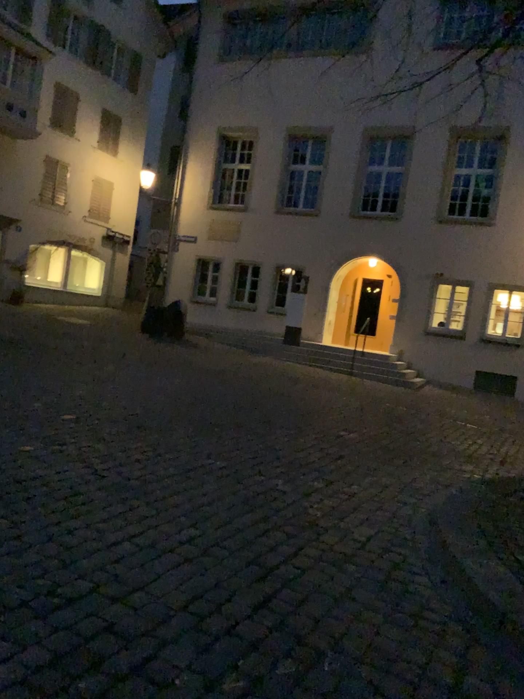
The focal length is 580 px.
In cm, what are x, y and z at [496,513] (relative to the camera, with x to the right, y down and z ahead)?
(165, 120, 406)

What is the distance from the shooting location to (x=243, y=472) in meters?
4.63

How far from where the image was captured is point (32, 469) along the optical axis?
3828 millimetres

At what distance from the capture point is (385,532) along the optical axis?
375cm

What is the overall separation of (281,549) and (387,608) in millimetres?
724

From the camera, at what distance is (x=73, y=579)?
2561 millimetres

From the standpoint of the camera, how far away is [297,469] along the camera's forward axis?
16.3 ft

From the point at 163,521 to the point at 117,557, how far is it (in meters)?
0.55

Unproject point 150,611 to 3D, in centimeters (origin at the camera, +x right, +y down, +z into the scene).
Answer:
(-46, 112, 240)

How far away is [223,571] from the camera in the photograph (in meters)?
2.88

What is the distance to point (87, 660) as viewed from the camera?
6.67ft

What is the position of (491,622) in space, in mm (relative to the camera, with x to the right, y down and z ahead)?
(1065, 1298, 2682)

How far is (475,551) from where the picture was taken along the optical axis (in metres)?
3.44

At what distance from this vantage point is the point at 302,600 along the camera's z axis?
2705 millimetres
